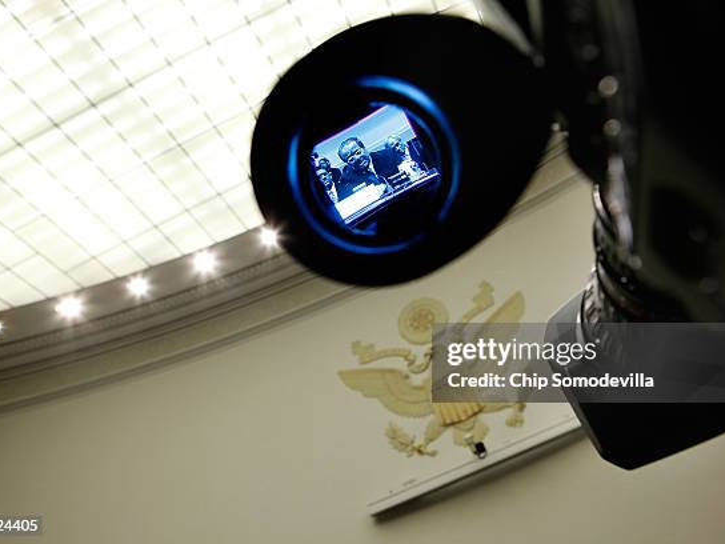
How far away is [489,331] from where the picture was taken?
7.34m

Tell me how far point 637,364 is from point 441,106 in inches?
31.0

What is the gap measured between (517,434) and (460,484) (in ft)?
2.05

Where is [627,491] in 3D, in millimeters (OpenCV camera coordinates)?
(1986, 1646, 6373)

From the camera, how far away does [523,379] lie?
7.08 m

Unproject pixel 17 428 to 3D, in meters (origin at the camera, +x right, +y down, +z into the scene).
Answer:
(-3.45, 1.57, 8.48)

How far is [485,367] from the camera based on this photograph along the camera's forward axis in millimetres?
7239

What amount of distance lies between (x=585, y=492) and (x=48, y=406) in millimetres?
5286

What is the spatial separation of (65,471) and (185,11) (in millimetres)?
4473

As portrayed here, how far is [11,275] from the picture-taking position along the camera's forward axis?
26.4ft

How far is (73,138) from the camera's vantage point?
281 inches

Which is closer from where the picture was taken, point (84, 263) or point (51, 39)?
point (51, 39)

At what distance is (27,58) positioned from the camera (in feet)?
21.2

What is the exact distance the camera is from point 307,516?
282 inches

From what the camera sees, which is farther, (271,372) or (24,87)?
(271,372)

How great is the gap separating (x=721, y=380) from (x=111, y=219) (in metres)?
6.88

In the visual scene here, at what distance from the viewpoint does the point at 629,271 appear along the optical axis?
1.28 metres

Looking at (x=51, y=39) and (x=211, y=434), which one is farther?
(x=211, y=434)

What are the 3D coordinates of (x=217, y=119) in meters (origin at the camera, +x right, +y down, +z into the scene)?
(-1.24, -1.31, 7.29)

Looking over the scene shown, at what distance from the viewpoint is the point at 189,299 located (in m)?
8.42

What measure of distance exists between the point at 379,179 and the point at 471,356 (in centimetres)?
623
